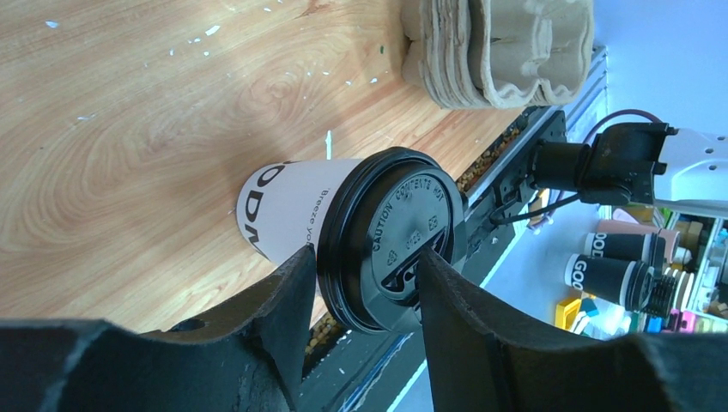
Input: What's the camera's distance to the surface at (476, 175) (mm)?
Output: It's 447mm away.
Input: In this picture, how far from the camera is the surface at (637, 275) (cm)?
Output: 62.7cm.
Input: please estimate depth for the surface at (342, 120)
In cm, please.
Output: Approximately 27.9cm.
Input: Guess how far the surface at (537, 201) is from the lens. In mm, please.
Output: The depth is 546mm.
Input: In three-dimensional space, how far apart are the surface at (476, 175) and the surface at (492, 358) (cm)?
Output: 40.6cm or so.
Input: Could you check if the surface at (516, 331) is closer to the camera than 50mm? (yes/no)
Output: no
